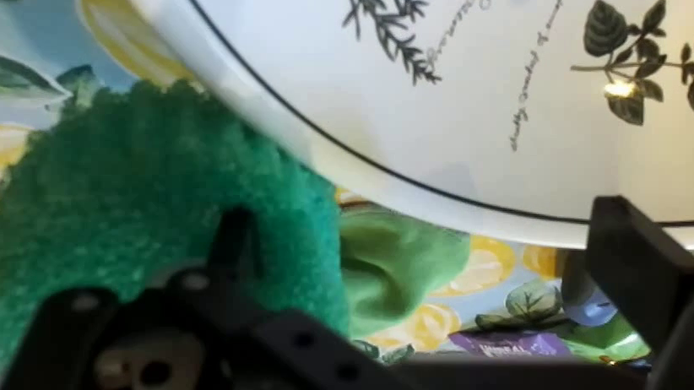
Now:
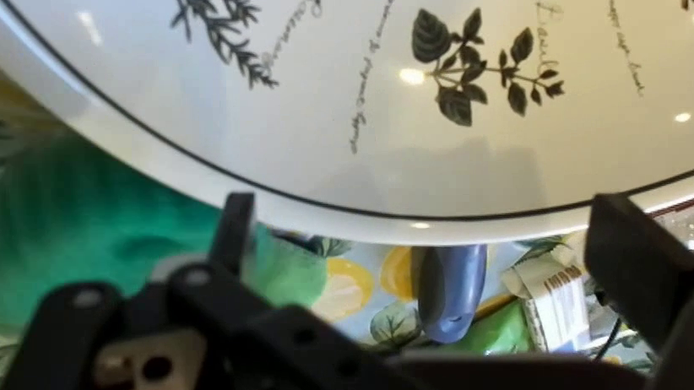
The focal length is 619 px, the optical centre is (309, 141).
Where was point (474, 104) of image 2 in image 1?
[648, 101]
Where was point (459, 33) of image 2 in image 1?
[638, 25]
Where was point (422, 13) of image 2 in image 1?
[598, 3]
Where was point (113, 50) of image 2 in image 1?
[290, 51]
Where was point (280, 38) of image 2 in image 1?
[446, 32]
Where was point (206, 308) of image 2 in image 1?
on the gripper
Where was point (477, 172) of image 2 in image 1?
[646, 174]
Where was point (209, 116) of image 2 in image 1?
[373, 112]
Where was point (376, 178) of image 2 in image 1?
[535, 176]
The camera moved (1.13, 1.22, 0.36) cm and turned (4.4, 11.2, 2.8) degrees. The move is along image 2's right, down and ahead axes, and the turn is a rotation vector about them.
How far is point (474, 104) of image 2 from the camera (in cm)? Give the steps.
In image 1: (648, 101)
Lens distortion: small
Without the rotation = (648, 101) rotated by (-4.4, -11.2, -2.8) degrees = (503, 138)
Shift in y = 138 - 104 = 34 px
Pixels from centre = 138 - 141 = -3 px
Depth = (focal length × move down - pixels from centre × move ahead) / shift = (619 × 1.22 - (-3) × 0.36) / 34 = (755.18 - (-1.08)) / 34 = 756.26 / 34 = 22.2 cm
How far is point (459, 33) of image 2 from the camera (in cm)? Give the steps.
In image 1: (638, 25)
Lens distortion: small
Without the rotation = (638, 25) rotated by (-4.4, -11.2, -2.8) degrees = (489, 69)
Shift in y = 69 - 33 = 36 px
Pixels from centre = 69 - 141 = -72 px
Depth = (focal length × move down - pixels from centre × move ahead) / shift = (619 × 1.22 - (-72) × 0.36) / 36 = (755.18 - (-25.92)) / 36 = 781.1 / 36 = 21.7 cm
